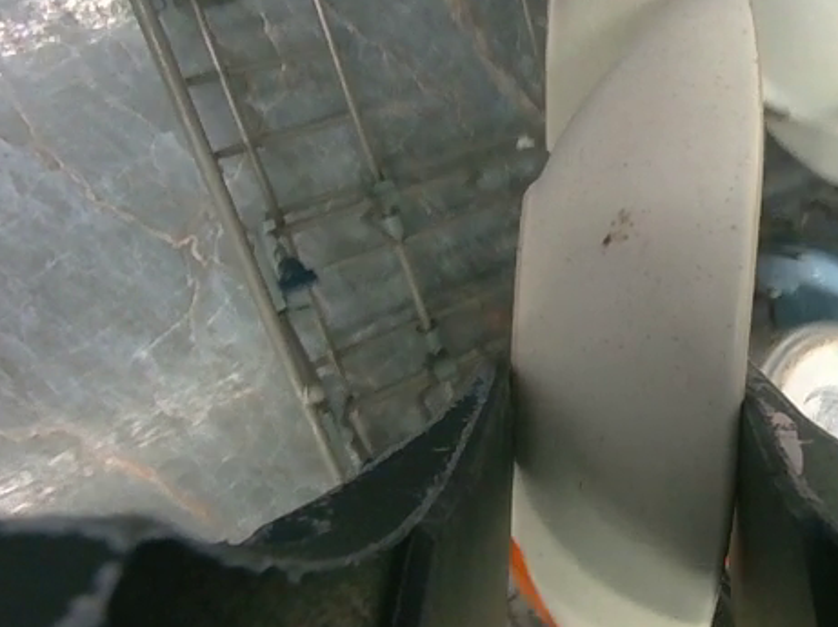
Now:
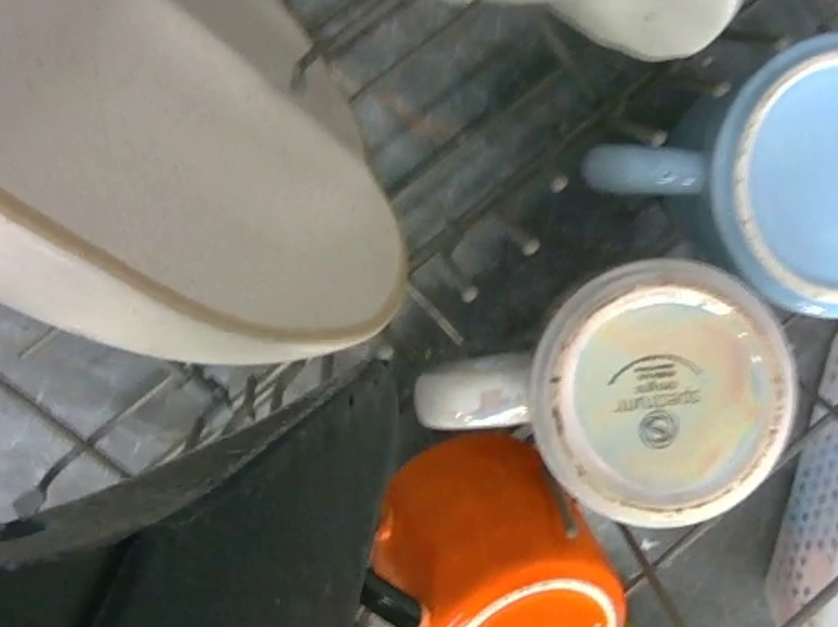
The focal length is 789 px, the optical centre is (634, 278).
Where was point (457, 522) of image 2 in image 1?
hidden
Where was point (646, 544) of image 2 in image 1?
hidden
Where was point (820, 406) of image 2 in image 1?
hidden
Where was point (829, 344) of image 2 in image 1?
hidden
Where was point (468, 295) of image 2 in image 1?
hidden
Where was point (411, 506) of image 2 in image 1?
hidden
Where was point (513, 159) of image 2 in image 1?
hidden
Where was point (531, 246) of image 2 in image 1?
hidden
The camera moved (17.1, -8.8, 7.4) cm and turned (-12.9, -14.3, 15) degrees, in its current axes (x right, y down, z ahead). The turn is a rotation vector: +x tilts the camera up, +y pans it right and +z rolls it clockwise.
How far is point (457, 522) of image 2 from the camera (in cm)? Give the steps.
Match in image 1: hidden, so can't triangulate
Estimated depth: about 29.6 cm
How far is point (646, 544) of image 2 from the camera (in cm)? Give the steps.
Match in image 1: hidden, so can't triangulate
Estimated depth: about 46.4 cm
